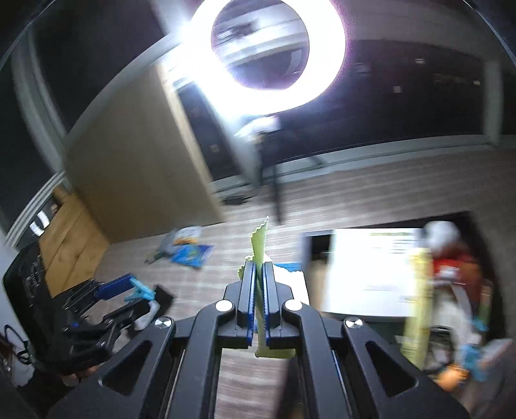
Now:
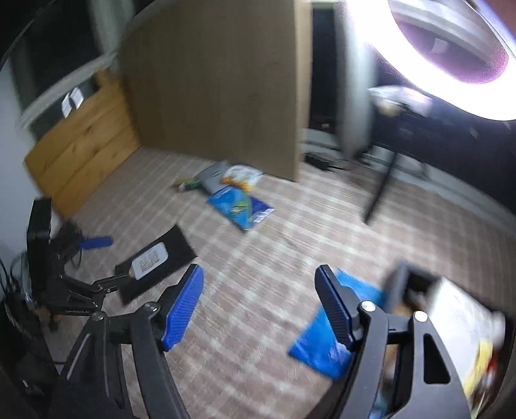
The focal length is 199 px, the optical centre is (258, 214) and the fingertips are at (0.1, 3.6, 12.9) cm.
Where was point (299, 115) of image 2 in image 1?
[201, 175]
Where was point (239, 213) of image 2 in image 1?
[193, 259]
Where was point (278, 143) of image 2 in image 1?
[199, 201]
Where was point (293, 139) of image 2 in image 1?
[206, 194]
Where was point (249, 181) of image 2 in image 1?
[194, 236]
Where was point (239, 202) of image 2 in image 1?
[191, 252]
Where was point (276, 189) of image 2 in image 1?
[213, 232]
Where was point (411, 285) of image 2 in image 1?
[321, 248]
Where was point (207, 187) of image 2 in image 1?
[168, 252]
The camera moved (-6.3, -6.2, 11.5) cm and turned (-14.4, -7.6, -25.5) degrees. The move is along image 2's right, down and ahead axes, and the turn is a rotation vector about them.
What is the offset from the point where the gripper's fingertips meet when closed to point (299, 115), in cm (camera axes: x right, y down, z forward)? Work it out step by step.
Same point in image 1: (201, 175)
Lens distortion: too large to triangulate
Depth by eye: about 27.3 cm
Right of the camera: about 6.2 cm
Down from the camera: about -15.1 cm
Offset = (right, down, depth) - fingertips = (6.2, -15.1, 27.3) - (0.1, 3.6, 12.9) = (6.1, -18.7, 14.4) cm
Between the fingers? no
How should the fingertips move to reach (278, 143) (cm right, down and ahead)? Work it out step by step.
Same point in image 1: (199, 201)
Lens distortion: too large to triangulate
Depth by eye: about 32.1 cm
Right of the camera: about 3.4 cm
Down from the camera: about -12.0 cm
Offset = (right, down, depth) - fingertips = (3.4, -12.0, 32.1) - (0.1, 3.6, 12.9) = (3.3, -15.6, 19.2) cm
Between the fingers? no
